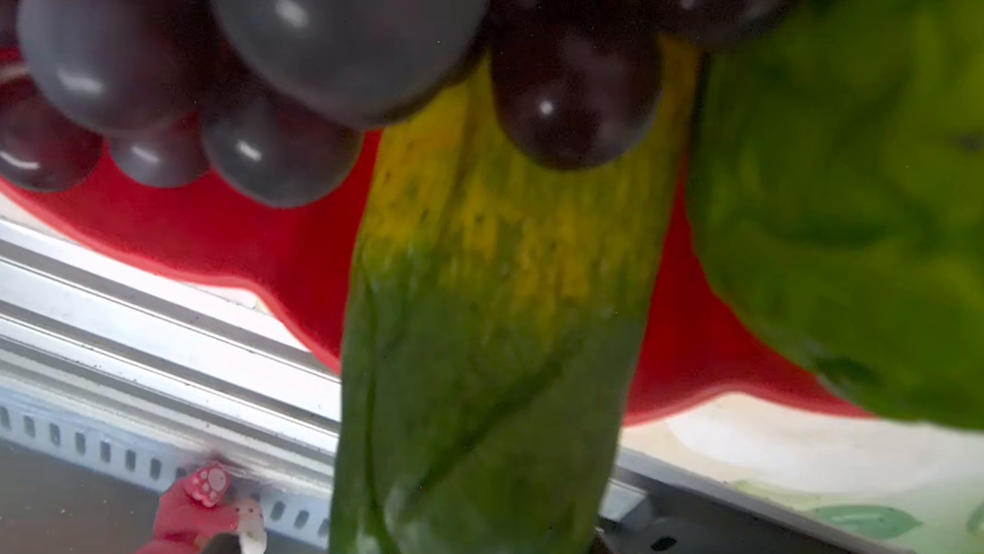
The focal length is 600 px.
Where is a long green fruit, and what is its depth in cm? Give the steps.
Pixel: (481, 397)
Edge pixels: (345, 321), (629, 386)
Size in pixels = √((629 − 345)² + (386 − 321)²) = 291 px
Actual size ≈ 4.0 cm
Depth = focal length × actual size / size in pixels = 600 × 4.0 / 291 = 8.2 cm
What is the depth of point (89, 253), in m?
0.191
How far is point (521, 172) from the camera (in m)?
0.077
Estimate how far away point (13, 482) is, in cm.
28.4
